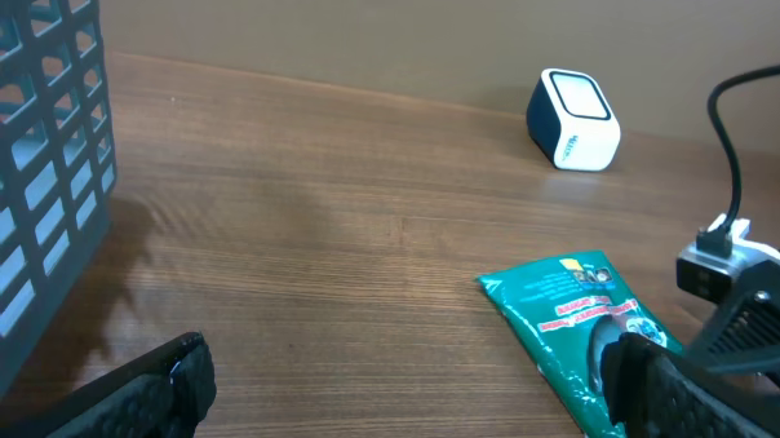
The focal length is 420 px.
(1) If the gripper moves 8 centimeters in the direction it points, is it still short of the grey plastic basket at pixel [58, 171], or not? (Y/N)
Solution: Y
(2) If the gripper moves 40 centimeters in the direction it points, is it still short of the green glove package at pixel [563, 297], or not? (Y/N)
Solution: N
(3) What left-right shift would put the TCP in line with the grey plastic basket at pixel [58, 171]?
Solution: 19.7 centimeters to the left
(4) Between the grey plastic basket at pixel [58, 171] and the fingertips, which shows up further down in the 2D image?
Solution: the fingertips
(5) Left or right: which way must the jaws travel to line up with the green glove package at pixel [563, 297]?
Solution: right
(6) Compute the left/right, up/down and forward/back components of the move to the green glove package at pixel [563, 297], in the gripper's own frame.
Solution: 11.6 centimeters to the right / 13.4 centimeters down / 19.0 centimeters forward
